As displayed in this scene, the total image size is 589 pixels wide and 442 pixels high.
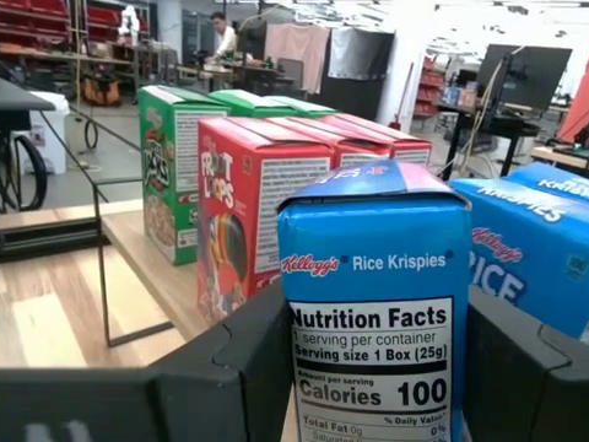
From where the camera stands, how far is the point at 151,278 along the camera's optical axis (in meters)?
0.30

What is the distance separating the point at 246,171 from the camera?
0.602 feet

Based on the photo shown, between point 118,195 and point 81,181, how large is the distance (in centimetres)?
38.6

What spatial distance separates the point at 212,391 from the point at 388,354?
45 mm

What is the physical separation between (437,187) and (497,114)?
2.99 m

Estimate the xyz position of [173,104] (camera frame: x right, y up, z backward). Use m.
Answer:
(-0.080, 0.078, -0.275)

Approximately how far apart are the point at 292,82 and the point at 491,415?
4.51 metres

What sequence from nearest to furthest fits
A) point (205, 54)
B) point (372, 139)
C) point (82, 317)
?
point (372, 139)
point (82, 317)
point (205, 54)

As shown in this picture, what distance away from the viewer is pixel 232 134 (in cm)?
19.7

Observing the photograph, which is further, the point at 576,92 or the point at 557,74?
the point at 576,92

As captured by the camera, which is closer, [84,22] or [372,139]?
[372,139]

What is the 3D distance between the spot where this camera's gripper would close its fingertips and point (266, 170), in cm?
8.9

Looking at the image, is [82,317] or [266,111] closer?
[266,111]

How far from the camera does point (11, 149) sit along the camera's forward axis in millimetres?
1319

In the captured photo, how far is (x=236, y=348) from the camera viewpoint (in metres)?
0.07

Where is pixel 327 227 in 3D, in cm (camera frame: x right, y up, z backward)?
(0.7, -0.1, -8.3)

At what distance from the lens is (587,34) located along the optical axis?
3782 millimetres

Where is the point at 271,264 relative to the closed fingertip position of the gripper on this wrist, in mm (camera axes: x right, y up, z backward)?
(-32, -2, -92)

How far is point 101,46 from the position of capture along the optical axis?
490.9cm

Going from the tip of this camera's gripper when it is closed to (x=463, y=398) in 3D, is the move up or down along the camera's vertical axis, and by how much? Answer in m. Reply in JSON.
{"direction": "down", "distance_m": 0.020}

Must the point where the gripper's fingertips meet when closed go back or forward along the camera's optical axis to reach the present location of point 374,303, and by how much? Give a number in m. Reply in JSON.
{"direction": "back", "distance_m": 0.025}

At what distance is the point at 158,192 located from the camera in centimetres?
31.6

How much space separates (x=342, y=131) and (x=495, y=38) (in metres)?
5.25

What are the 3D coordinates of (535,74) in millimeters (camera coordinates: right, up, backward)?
(1645, 1003, -2552)

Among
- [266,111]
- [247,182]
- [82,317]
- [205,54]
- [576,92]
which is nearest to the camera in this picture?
[247,182]

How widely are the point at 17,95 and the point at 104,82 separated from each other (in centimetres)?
441.6

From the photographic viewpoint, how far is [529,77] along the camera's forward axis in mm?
2569
